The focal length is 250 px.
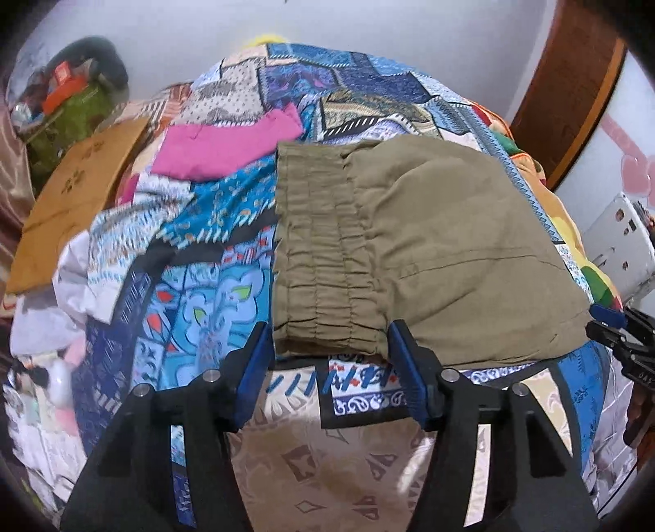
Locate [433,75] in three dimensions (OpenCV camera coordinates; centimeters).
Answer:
(75.3, -136.5, 132.7)

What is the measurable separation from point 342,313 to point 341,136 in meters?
0.276

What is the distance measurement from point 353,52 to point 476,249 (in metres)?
0.796

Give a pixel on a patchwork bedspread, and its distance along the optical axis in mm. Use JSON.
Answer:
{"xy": [197, 295], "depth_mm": 217}

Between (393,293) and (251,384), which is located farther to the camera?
(393,293)

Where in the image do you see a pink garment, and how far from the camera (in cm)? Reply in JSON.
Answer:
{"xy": [229, 147], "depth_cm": 34.7}

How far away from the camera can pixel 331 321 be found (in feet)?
0.382

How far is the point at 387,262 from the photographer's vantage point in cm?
13.0

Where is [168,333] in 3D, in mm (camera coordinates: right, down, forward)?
(-142, 62, 184)

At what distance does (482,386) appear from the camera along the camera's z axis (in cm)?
6.6

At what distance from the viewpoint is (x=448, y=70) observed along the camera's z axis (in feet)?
4.213

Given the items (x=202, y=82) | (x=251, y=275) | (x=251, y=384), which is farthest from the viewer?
(x=202, y=82)

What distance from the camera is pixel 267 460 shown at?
95 millimetres

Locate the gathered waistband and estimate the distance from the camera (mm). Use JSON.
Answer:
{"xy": [324, 250], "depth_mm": 136}

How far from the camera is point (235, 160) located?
0.329m

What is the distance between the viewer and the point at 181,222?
0.262m

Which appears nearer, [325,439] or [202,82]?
[325,439]

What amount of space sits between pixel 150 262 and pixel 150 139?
0.578 metres

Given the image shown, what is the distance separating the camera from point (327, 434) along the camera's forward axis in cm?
9.9

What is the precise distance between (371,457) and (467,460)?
0.065 meters
